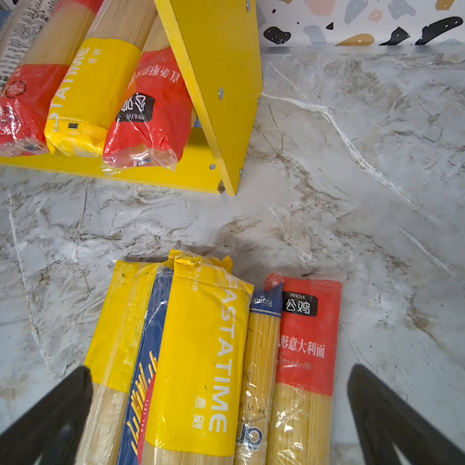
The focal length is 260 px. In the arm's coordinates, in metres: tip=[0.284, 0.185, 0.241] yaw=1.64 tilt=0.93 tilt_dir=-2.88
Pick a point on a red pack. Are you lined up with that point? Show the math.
Red pack: at (150, 131)
Where the gripper would land, going straight down: (264, 365)
Gap right in the picture ≈ -0.070 m
Gap up in the picture ≈ 0.168 m
Picture right, in the arm's axes = (cos(yaw), sin(yaw)) = (cos(1.64), sin(1.64)) = (-0.069, 0.998)
Picture up, in the arm's axes = (-sin(yaw), cos(yaw)) = (-0.998, -0.069)
Move = gap right * picture right + gap up * picture up = -0.070 * (-0.069, 0.998) + 0.168 * (-0.998, -0.069) = (-0.163, -0.081) m
New position = tip + move = (0.284, 0.185) + (-0.163, -0.081) = (0.121, 0.104) m
Distance to move = sqrt((-0.163)^2 + (-0.081)^2) = 0.182 m
Lined up (within 0.02 m)? 0.182 >= 0.02, so no
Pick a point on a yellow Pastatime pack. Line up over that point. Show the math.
Yellow Pastatime pack: at (193, 414)
Where the gripper would land, going straight down: (264, 365)
Gap right in the picture ≈ -0.058 m
Gap up in the picture ≈ -0.034 m
Picture right, in the arm's axes = (cos(yaw), sin(yaw)) = (cos(1.64), sin(1.64)) = (-0.069, 0.998)
Picture up, in the arm's axes = (-sin(yaw), cos(yaw)) = (-0.998, -0.069)
Move = gap right * picture right + gap up * picture up = -0.058 * (-0.069, 0.998) + (-0.034) * (-0.998, -0.069) = (0.038, -0.056) m
New position = tip + move = (0.284, 0.185) + (0.038, -0.056) = (0.322, 0.129) m
Distance to move = sqrt(0.038^2 + (-0.056)^2) = 0.068 m
Lined up before moving (within 0.02 m)? 0.068 >= 0.02, so no
